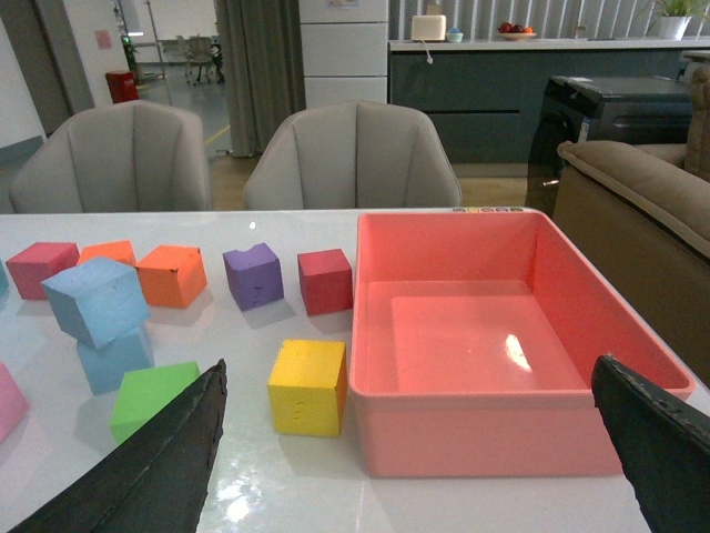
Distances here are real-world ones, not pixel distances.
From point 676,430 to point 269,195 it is 95.4 centimeters.
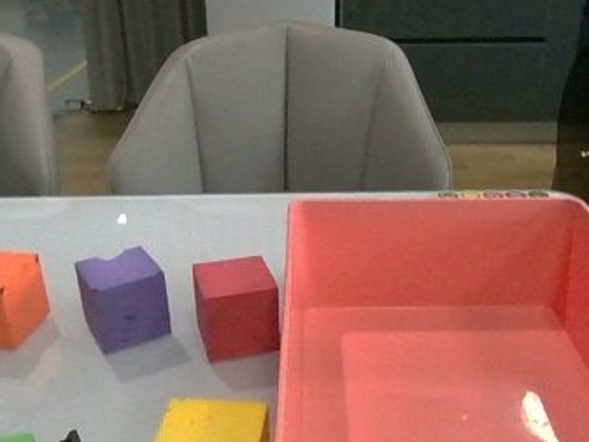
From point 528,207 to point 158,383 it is 33.5 centimeters.
